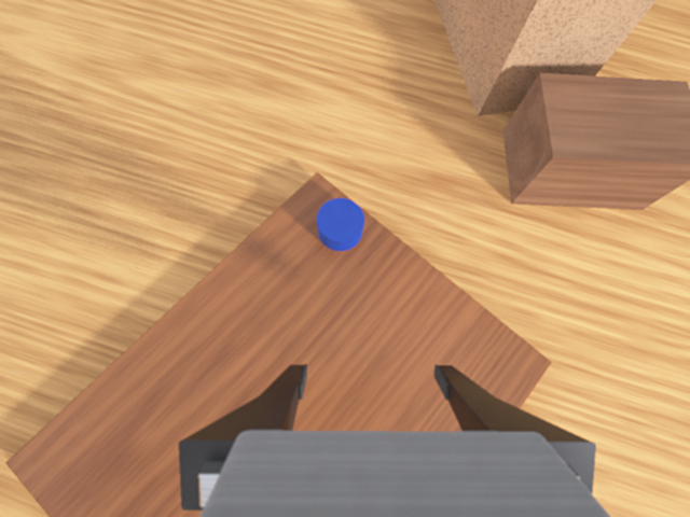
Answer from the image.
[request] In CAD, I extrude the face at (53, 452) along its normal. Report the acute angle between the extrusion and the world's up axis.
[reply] Approximately 0 deg
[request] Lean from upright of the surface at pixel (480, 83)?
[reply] Approximately 0 deg
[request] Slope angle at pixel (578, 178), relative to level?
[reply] Approximately 90 deg
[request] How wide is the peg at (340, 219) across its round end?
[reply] Approximately 1 inch
